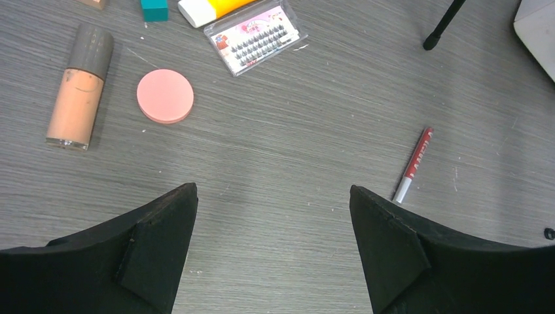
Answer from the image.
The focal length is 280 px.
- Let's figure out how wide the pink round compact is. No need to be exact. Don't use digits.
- Five centimetres
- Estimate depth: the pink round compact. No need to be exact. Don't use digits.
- Twenty-nine centimetres
